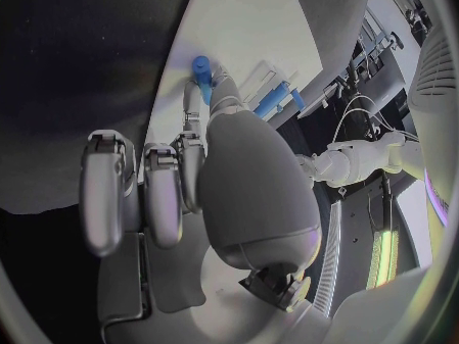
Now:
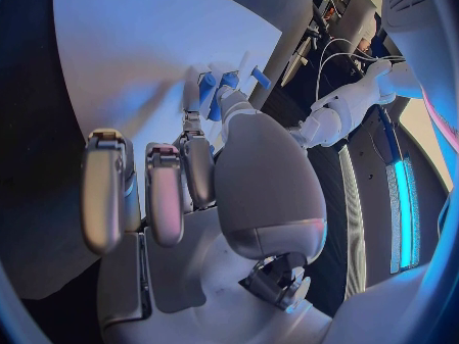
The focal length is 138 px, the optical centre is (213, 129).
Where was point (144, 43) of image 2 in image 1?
[255, 19]
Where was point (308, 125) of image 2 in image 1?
[322, 159]
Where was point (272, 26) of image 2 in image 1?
[320, 59]
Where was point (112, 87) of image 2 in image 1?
[218, 35]
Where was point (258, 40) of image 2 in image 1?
[307, 65]
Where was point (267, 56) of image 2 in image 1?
[305, 83]
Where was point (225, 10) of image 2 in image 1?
[302, 30]
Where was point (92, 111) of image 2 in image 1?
[191, 43]
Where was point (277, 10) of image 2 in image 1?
[328, 48]
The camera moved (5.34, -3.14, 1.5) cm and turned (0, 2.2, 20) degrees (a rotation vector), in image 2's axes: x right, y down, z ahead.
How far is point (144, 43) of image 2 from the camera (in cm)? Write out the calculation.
Same point in image 1: (255, 19)
Lens distortion: too large to triangulate
Estimated depth ≈ 8.4 cm
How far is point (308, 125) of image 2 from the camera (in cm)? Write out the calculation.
Same point in image 1: (322, 159)
Lens distortion: too large to triangulate
Estimated depth ≈ 32.2 cm
